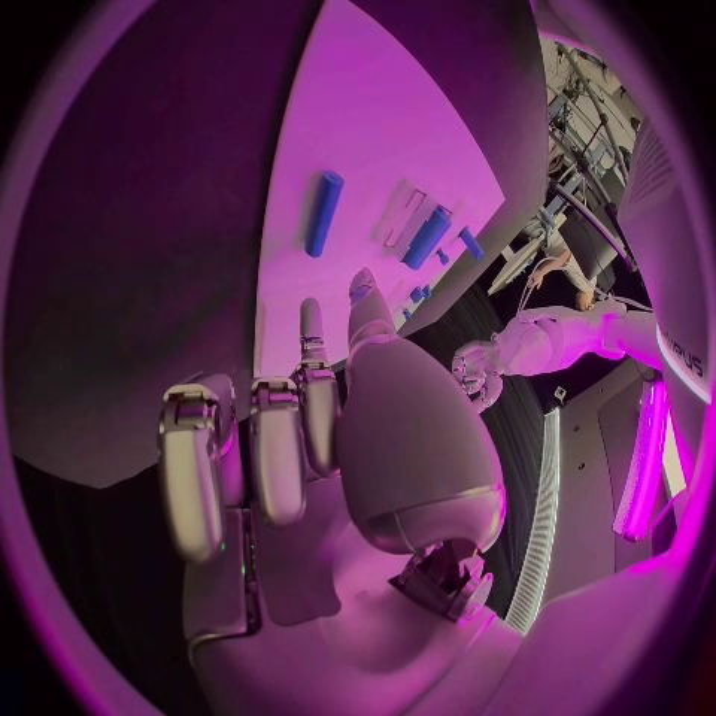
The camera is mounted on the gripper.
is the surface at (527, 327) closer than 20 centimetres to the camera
No.
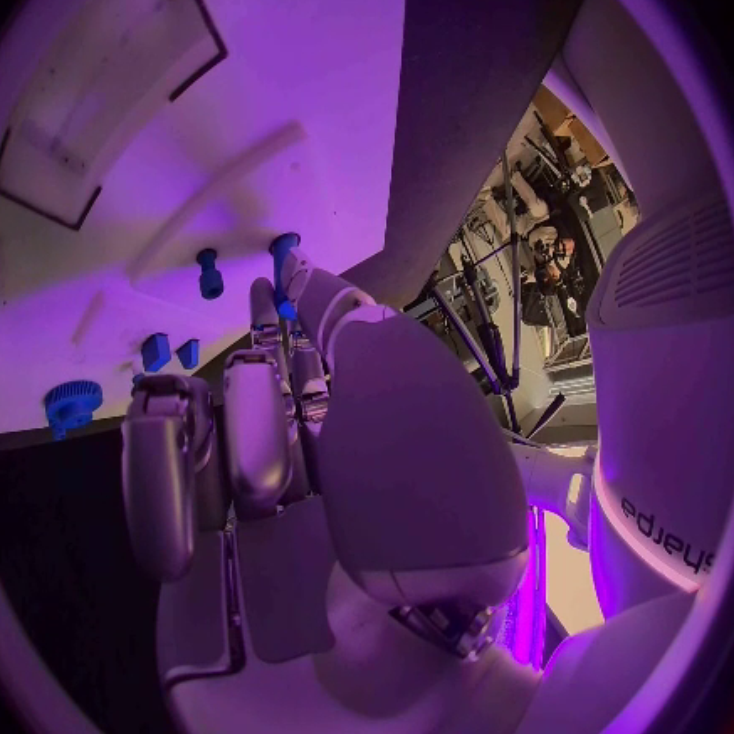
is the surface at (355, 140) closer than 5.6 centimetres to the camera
No.
